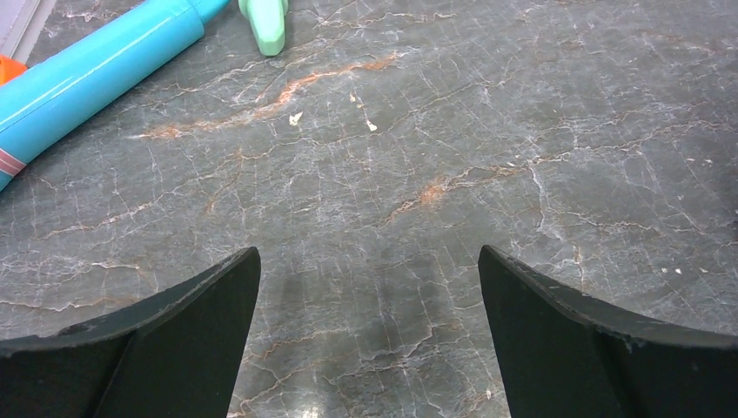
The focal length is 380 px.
The spot at [553, 331] has a depth from the camera of 9.0 cm.
The depth of the spot at [24, 316] is 18.6 cm.
The distance between the lens and the spot at [159, 237] is 20.2 cm.
The range from the camera to the spot at [466, 396] is 17.3 cm.
The spot at [466, 396] and the spot at [306, 105] are 18.5 cm apart.
In this photo, of the spot at [383, 243] and the spot at [543, 24], the one closer to the camera is the spot at [383, 243].
Seen from the camera, the spot at [306, 105] lies at a depth of 23.6 cm.
